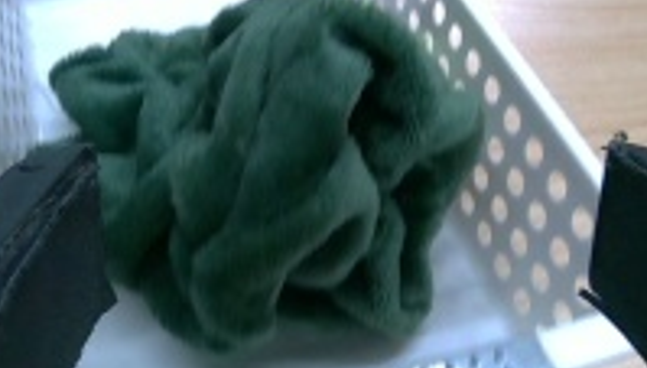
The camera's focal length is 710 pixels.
So how far away from us is the point at x=310, y=307 in this picture? Its depth is about 8.9 inches.
Estimate the distance from the camera to the point at x=76, y=157. Its depth is about 3.5 inches.
Check whether the distance from the camera to the point at x=356, y=320 is below 4 inches. Yes or no? No
Give the depth of the point at x=551, y=184 relative to the camera. Estimated at 8.7 inches.
is the point at x=577, y=170 closer than 10 inches to the camera
Yes or no? Yes
Depth of the point at x=173, y=63 from the viewer? Estimated at 10.5 inches.
Find out if the point at x=541, y=268 is farther than 6 inches from the camera
Yes or no? Yes
